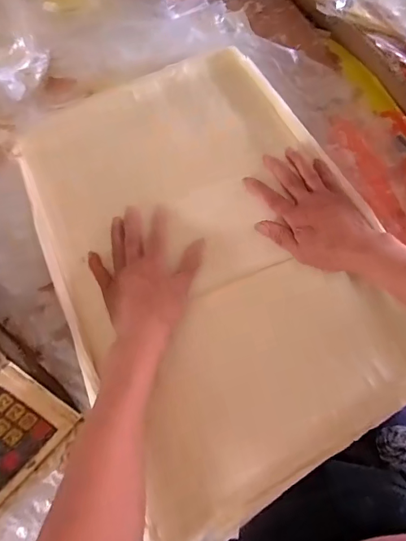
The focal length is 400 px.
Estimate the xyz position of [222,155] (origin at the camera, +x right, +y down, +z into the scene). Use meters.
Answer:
(0.027, -0.155, 0.508)

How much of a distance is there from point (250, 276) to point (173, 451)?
18.4 centimetres

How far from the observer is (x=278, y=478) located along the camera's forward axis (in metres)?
0.406

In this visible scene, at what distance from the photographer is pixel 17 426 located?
43.9cm

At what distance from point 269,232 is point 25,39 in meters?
0.455

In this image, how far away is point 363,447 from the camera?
0.486m

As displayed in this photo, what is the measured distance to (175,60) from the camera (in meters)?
0.558

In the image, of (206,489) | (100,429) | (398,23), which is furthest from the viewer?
(398,23)

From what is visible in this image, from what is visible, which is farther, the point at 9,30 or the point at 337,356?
the point at 9,30

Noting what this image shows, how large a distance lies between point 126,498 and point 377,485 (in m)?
0.246

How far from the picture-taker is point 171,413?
0.430m

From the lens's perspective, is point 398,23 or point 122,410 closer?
point 122,410

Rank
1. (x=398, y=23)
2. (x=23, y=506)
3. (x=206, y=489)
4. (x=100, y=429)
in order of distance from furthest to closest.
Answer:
(x=398, y=23) > (x=23, y=506) > (x=206, y=489) > (x=100, y=429)

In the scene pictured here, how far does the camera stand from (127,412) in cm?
36.8

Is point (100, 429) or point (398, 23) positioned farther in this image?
point (398, 23)

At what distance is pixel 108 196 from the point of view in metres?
0.513

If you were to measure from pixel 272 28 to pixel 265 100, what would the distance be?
20.9cm

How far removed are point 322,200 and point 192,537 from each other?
1.119ft

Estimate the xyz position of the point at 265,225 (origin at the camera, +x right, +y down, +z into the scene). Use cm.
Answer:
(7.3, -5.3, 44.5)

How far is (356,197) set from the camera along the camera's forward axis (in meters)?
0.441

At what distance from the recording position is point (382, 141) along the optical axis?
52.3 cm

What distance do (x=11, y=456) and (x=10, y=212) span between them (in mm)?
275

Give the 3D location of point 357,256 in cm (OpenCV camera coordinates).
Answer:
(15.7, -1.6, 39.2)
